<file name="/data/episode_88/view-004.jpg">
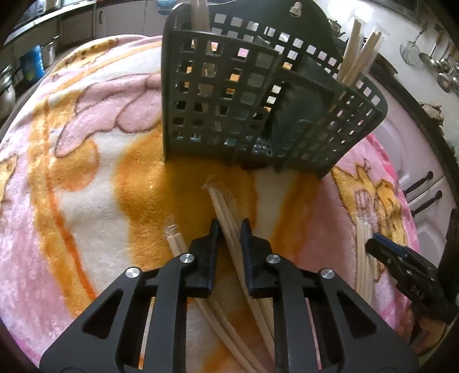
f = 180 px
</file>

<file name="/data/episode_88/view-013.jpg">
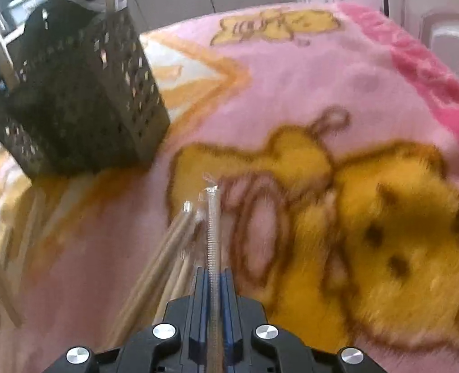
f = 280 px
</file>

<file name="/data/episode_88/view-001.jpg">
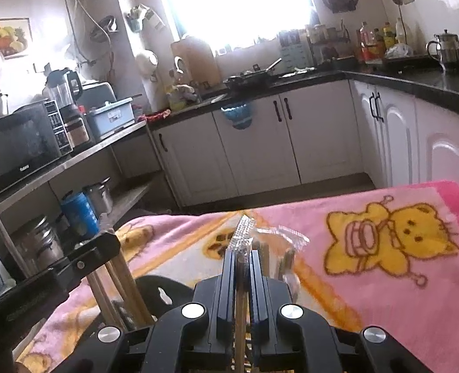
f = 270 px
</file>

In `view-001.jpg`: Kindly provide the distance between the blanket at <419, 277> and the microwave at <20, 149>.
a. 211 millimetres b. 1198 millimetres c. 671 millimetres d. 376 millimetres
b
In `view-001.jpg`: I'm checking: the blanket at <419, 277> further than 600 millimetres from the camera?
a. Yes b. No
b
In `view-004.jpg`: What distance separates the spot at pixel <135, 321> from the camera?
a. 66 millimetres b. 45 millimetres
b
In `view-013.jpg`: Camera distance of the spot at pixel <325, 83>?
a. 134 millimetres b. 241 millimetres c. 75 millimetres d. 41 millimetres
b
